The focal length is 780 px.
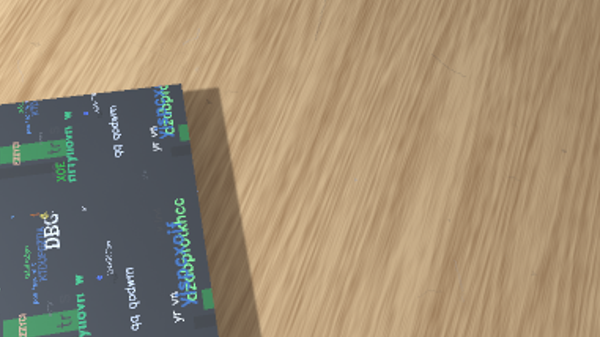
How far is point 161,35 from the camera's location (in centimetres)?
30.4

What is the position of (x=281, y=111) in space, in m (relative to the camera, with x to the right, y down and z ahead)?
(-0.007, -0.022, 0.293)

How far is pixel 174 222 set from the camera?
0.851 feet

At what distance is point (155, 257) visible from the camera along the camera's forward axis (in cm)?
25.3

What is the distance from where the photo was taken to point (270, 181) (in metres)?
0.280

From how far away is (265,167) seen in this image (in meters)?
0.282

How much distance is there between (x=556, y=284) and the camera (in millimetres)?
271

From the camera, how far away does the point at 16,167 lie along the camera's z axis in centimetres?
26.4

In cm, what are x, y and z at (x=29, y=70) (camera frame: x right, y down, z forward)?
(-10.2, -3.7, 29.2)

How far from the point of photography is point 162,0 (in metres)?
0.312

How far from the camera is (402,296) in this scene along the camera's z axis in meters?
0.264
